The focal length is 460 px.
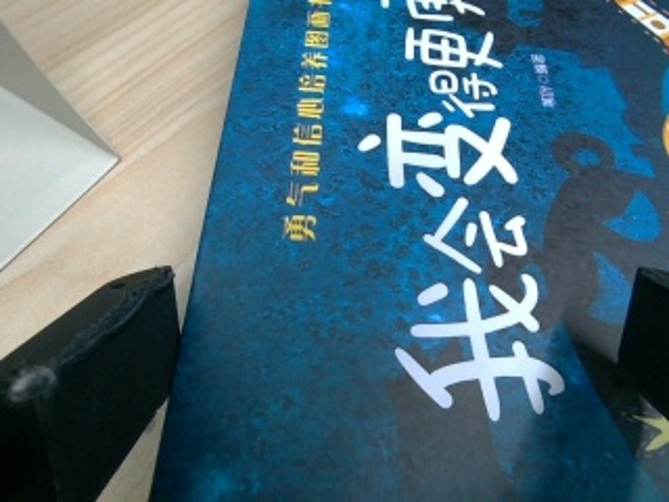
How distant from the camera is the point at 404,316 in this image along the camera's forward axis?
8.8 centimetres

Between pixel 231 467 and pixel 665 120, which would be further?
pixel 665 120

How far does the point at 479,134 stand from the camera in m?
0.112

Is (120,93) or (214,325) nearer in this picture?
(214,325)

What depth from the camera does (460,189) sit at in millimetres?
103

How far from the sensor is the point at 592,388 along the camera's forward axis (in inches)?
3.26

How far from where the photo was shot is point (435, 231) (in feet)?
0.319

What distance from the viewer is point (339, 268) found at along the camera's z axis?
0.304ft

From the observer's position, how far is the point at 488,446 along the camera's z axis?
0.255 feet

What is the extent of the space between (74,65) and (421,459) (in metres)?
0.183

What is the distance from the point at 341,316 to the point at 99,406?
0.139 feet

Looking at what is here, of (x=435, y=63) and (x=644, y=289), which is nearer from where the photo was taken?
(x=644, y=289)

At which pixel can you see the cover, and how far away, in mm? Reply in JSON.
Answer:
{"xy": [419, 260], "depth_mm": 94}

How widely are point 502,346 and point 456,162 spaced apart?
45mm

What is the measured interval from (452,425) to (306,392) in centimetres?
2.7

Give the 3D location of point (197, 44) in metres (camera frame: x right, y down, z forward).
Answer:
(-0.055, -0.083, 0.185)

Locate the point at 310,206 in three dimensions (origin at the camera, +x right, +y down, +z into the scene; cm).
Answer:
(-0.5, -1.0, 10.0)

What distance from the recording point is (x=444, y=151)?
0.355ft
